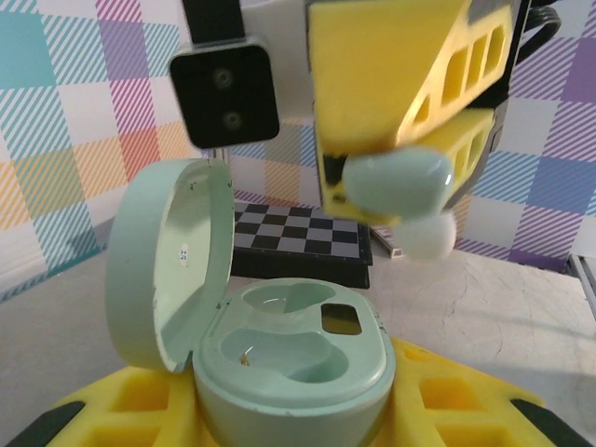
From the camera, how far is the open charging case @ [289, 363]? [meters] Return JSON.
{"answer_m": 0.067}
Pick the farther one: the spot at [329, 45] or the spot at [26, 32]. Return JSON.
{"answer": "spot at [26, 32]"}
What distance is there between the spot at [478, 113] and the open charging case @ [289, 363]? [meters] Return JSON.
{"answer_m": 0.089}
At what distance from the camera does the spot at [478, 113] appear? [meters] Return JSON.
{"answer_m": 0.106}
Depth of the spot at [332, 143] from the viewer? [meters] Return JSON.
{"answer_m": 0.072}
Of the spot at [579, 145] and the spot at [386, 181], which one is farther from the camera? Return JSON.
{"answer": "spot at [579, 145]"}
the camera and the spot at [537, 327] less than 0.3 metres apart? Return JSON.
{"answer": false}
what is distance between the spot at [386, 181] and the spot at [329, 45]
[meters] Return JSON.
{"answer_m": 0.032}
